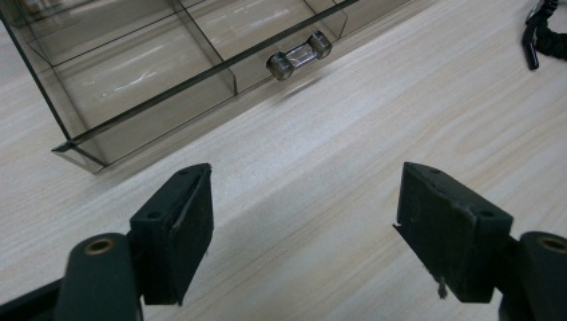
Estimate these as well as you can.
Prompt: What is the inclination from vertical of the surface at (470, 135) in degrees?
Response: 90 degrees

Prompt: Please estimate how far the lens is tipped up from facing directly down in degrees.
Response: 21 degrees

